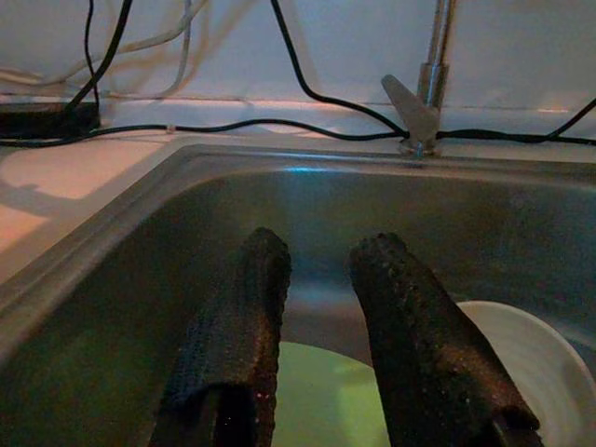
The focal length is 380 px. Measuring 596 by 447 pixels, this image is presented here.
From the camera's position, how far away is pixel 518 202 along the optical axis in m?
0.356

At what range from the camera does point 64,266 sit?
231 millimetres

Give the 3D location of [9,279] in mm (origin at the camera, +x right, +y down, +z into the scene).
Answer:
(-171, 37, 220)

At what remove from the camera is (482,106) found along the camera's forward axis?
1.374ft

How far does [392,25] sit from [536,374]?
33.7 cm

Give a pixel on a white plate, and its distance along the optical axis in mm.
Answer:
[521, 372], 288 mm

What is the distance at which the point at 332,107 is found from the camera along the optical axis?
1.416ft

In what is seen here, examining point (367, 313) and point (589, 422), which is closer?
point (367, 313)

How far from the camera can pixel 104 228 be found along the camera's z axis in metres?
0.273

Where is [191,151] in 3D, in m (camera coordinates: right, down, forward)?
(-0.117, -0.072, 0.406)

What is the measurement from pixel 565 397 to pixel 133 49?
1.659 feet

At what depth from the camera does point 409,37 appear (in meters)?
0.378

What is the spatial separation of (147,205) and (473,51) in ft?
1.175

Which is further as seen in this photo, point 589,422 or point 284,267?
point 589,422

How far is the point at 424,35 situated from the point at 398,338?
38.3 centimetres

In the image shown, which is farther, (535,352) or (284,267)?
(535,352)

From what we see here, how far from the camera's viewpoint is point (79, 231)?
10.53 inches

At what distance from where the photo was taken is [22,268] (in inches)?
9.12
